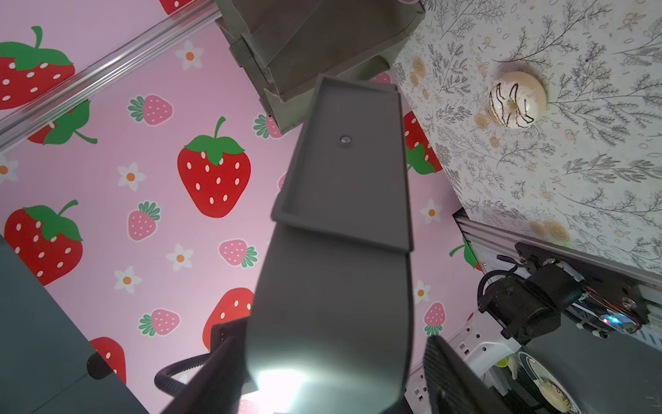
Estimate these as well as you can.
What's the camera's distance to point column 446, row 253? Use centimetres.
about 78.1 cm
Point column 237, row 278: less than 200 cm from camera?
yes
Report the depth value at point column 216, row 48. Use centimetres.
about 64.9 cm
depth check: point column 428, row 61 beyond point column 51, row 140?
no
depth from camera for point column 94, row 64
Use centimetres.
about 59.9 cm
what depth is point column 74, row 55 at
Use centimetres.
about 55.2 cm
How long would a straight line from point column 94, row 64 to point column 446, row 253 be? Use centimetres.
about 95.5 cm
